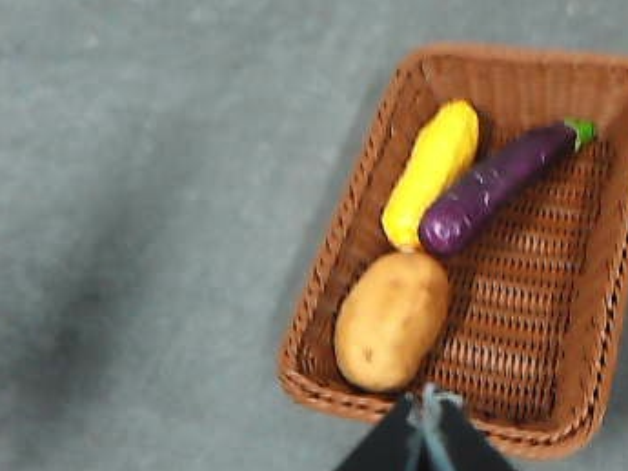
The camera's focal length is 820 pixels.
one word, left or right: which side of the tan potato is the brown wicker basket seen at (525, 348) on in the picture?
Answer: right
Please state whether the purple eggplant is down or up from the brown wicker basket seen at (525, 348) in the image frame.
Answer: up
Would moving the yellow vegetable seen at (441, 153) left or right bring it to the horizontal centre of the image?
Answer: left
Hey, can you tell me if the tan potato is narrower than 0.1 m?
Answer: Yes
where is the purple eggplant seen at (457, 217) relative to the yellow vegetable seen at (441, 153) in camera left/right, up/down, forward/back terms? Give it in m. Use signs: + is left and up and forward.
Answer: [-0.009, -0.044, -0.050]
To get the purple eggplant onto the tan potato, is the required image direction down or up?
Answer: down
